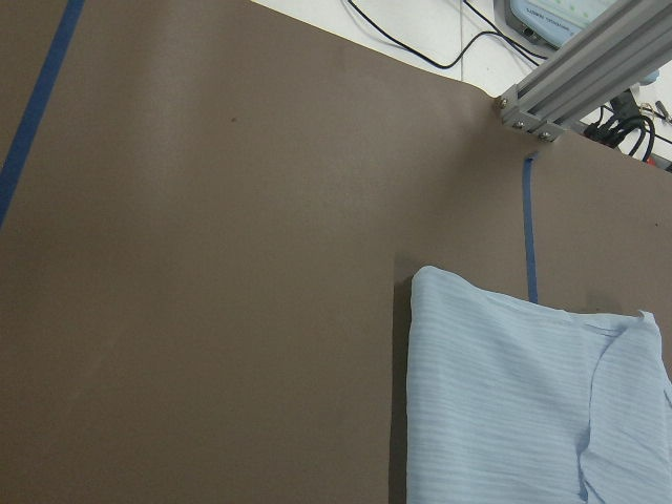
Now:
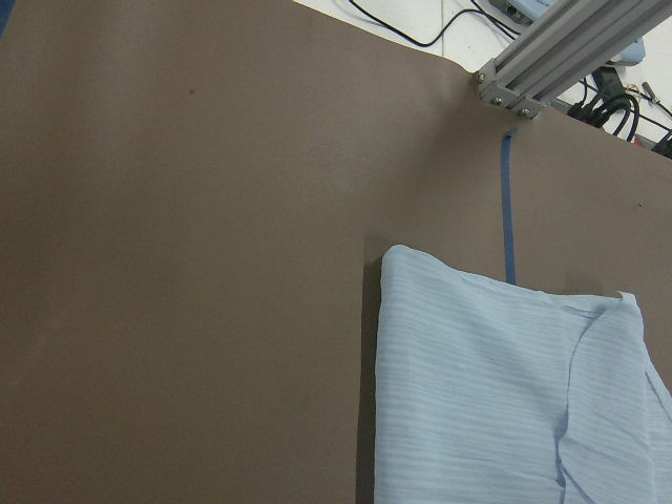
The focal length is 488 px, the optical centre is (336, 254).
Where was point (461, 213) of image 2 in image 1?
[485, 234]
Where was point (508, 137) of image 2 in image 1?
[530, 159]
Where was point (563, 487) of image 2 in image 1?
[585, 501]
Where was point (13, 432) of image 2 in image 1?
[75, 443]
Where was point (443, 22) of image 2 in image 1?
[462, 44]
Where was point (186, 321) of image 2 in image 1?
[231, 339]
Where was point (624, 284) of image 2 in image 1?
[641, 301]
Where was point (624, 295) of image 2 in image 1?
[644, 314]
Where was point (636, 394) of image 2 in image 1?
[656, 410]
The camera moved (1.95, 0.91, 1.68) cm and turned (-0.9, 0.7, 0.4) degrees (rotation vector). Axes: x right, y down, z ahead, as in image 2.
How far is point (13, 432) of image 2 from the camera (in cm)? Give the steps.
In image 1: (75, 443)
Lens distortion: small
With the camera's turn undone = (75, 443) rotated by (0.9, -0.7, -0.4) degrees = (70, 437)
Parallax in x = 70 − 13 = 57 px
Pixels from centre = 70 − 336 = -266 px
Depth = (focal length × move right − pixels from centre × move ahead) / parallax = (488 × 1.95 − (-266) × 1.68) / 57 = (951.6 − (-446.88)) / 57 = 1398.48 / 57 = 24.5 cm
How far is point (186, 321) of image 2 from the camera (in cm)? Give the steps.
In image 1: (231, 339)
Lens distortion: small
With the camera's turn undone = (231, 339) rotated by (0.9, -0.7, -0.4) degrees = (226, 332)
Parallax in x = 226 − 186 = 40 px
Pixels from centre = 226 − 336 = -110 px
Depth = (focal length × move right − pixels from centre × move ahead) / parallax = (488 × 1.95 − (-110) × 1.68) / 40 = (951.6 − (-184.8)) / 40 = 1136.4 / 40 = 28.4 cm
